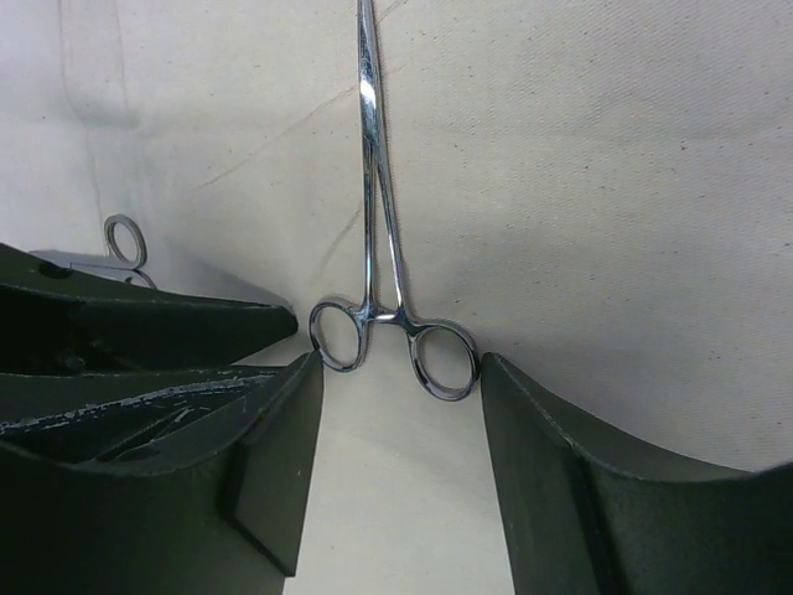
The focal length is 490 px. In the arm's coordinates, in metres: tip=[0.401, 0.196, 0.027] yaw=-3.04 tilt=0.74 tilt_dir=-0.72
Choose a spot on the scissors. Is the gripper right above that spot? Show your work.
Scissors: at (364, 315)
Where the gripper would land: (425, 346)
Error right in the image ≈ -0.023 m
Error up in the image ≈ 0.006 m
Image right, in the arm's axes = (cos(yaw), sin(yaw)) = (cos(-3.04), sin(-3.04)) = (-0.995, -0.101)
Image up, in the arm's axes = (-sin(yaw), cos(yaw)) = (0.101, -0.995)
Move = error right × image right + error up × image up = -0.023 × (-0.995, -0.101) + 0.006 × (0.101, -0.995) = (0.023, -0.004) m
New position = tip + move = (0.401, 0.196) + (0.023, -0.004) = (0.424, 0.192) m
Length of the move = √(0.023² + (-0.004)²) = 0.023 m
Lined up (within 0.02 m)? 0.023 ≥ 0.02, so no
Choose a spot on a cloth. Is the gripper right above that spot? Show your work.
Cloth: at (592, 186)
Where the gripper would land: (425, 346)
Error right in the image ≈ 0.046 m
Error up in the image ≈ 0.055 m
Image right, in the arm's axes = (cos(yaw), sin(yaw)) = (cos(-3.04), sin(-3.04)) = (-0.995, -0.101)
Image up, in the arm's axes = (-sin(yaw), cos(yaw)) = (0.101, -0.995)
Move = error right × image right + error up × image up = 0.046 × (-0.995, -0.101) + 0.055 × (0.101, -0.995) = (-0.040, -0.059) m
New position = tip + move = (0.401, 0.196) + (-0.040, -0.059) = (0.361, 0.137) m
Length of the move = √((-0.040)² + (-0.059)²) = 0.071 m
Lined up (within 0.02 m)? 0.071 ≥ 0.02, so no
